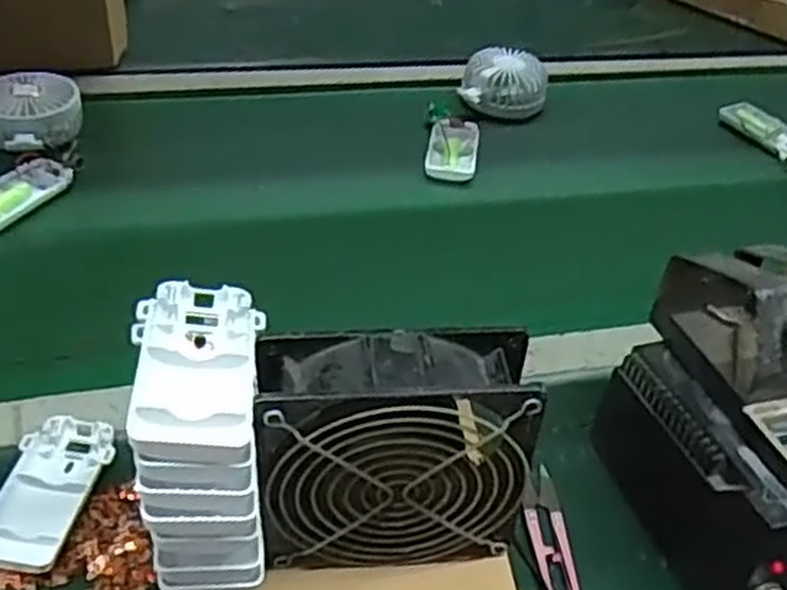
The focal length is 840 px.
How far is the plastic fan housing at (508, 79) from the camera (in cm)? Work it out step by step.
Edges: (457, 89), (547, 89)
Real size ≈ 9.6 cm
Size in the image = 547 - 457 = 90 px
Depth = focal length · real size / size in the image = 840 · 9.6 / 90 = 89.6 cm
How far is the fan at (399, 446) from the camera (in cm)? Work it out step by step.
Edges: (256, 428), (540, 428)
Real size ≈ 12.9 cm
Size in the image = 540 - 256 = 284 px
Depth = focal length · real size / size in the image = 840 · 12.9 / 284 = 38.2 cm
